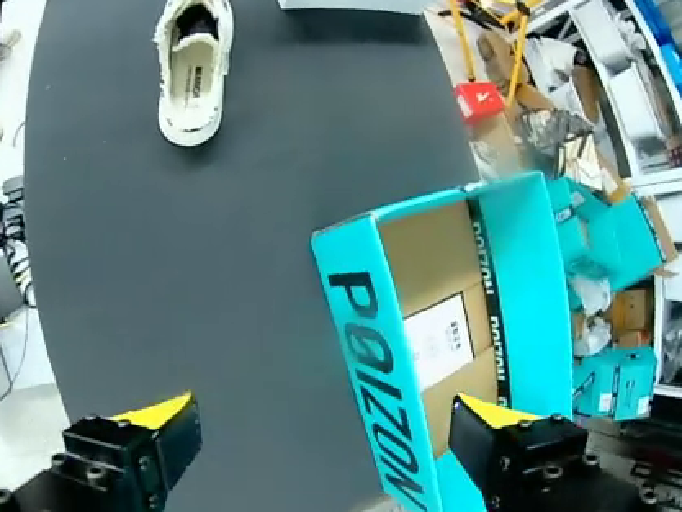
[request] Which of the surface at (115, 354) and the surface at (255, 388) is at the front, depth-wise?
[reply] The surface at (115, 354)
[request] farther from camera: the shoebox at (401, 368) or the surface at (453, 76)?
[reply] The surface at (453, 76)
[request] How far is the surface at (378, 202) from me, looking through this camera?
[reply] 47.0 centimetres
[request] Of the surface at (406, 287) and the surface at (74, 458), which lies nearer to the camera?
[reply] The surface at (74, 458)
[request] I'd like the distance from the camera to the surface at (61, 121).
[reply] 30.3 centimetres
